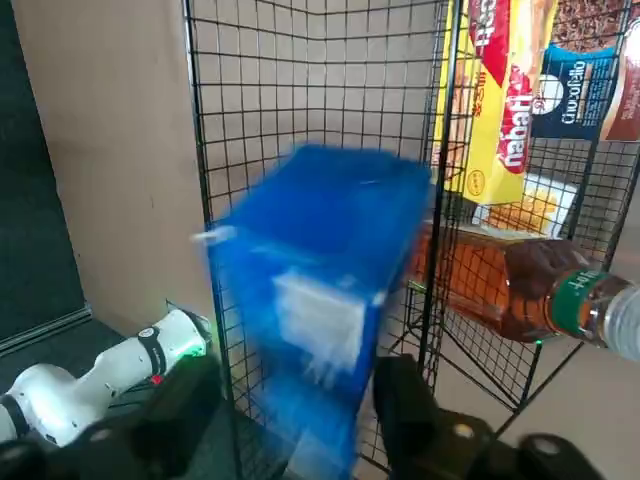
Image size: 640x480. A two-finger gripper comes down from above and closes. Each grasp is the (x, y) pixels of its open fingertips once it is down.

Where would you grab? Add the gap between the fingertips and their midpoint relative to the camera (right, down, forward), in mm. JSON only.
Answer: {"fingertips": [[510, 380], [536, 404]], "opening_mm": 33, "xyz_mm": [212, 157, 406]}

